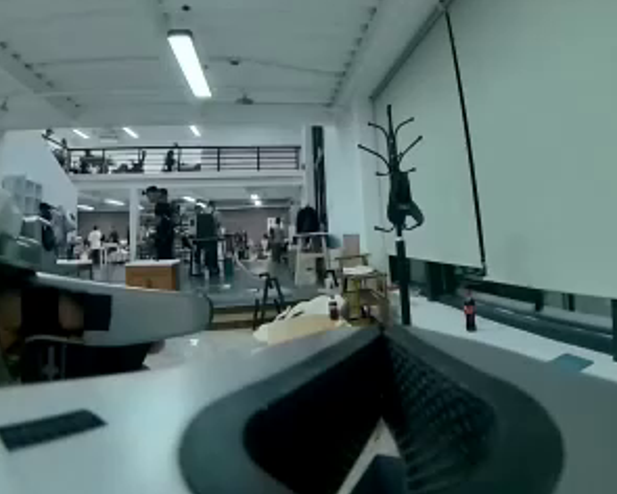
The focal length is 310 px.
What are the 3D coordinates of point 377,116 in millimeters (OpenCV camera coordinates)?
(733, -1443, 3240)

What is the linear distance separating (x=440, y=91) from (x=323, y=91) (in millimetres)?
2288

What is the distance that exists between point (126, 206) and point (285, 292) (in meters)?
2.602

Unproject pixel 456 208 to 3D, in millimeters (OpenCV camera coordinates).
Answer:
(964, -230, 1908)

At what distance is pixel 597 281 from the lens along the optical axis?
93.0 cm

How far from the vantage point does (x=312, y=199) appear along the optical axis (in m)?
4.853

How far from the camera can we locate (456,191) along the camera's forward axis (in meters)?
1.880

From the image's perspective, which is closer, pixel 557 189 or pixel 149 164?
pixel 557 189

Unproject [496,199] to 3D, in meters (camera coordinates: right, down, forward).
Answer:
(1.010, -0.225, 1.499)

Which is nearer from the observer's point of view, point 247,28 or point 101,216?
point 247,28

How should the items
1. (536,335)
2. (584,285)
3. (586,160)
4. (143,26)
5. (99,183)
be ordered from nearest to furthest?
(586,160) < (584,285) < (536,335) < (143,26) < (99,183)

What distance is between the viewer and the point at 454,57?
1.656m

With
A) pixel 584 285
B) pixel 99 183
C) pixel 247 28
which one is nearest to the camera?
pixel 584 285

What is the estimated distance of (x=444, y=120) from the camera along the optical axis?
1917mm

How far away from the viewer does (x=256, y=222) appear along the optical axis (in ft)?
16.661

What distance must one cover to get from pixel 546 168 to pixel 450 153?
0.845 metres

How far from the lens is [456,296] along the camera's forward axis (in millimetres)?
2368

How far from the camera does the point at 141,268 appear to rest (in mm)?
3998

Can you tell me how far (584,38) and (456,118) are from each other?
1.022 meters

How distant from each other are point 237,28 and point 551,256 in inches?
118.34

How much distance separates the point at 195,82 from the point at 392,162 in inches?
89.97

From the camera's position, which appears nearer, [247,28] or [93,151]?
[247,28]

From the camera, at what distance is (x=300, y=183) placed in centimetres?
487.6
